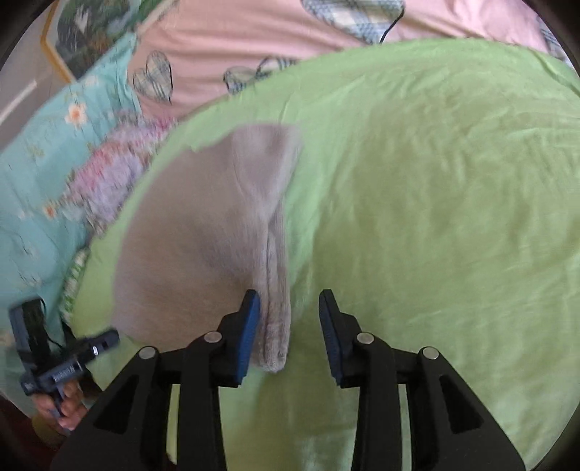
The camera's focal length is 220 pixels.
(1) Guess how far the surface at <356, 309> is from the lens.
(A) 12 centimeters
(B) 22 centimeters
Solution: A
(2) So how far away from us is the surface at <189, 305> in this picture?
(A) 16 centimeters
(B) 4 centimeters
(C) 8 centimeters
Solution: A
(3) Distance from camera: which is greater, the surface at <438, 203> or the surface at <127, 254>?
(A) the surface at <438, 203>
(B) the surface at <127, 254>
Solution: B
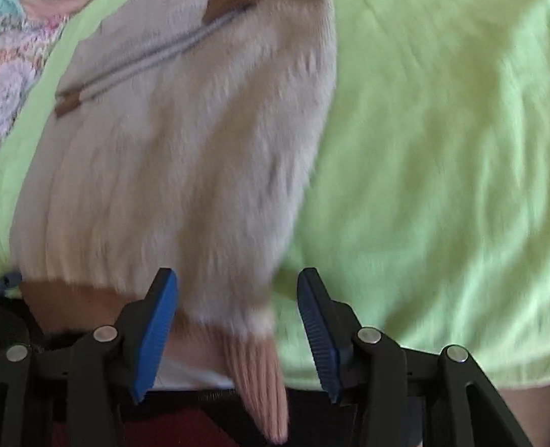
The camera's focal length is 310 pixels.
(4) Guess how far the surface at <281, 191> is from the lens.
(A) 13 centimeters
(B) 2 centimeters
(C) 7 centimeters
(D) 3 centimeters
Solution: A
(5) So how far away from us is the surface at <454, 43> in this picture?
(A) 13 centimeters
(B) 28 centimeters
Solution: A
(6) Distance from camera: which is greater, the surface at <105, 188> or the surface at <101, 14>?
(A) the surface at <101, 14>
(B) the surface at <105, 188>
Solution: A
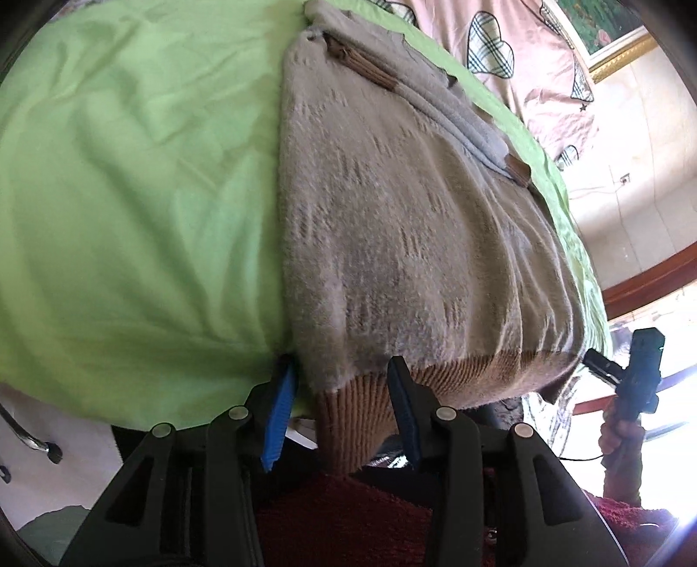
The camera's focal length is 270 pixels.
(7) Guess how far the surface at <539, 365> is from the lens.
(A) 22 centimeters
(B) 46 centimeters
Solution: A
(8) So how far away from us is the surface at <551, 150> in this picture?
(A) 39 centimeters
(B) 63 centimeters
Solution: B
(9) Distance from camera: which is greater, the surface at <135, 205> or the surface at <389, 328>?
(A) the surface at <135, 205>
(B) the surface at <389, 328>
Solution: B
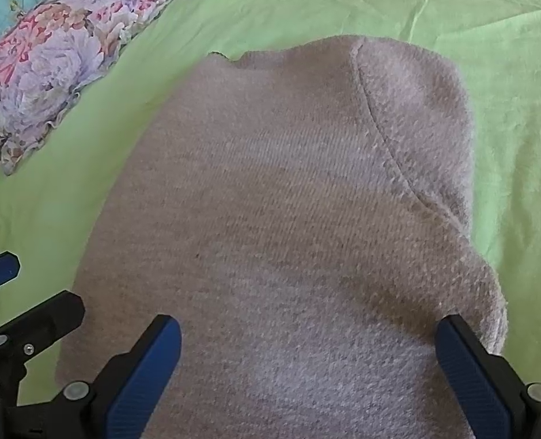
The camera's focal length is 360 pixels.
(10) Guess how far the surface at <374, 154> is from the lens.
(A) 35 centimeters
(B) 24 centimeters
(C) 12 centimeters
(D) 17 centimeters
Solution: D
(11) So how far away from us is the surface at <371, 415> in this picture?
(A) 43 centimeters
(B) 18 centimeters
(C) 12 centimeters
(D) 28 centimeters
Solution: C
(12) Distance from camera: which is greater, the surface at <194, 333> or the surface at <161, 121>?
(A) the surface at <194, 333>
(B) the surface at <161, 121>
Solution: B
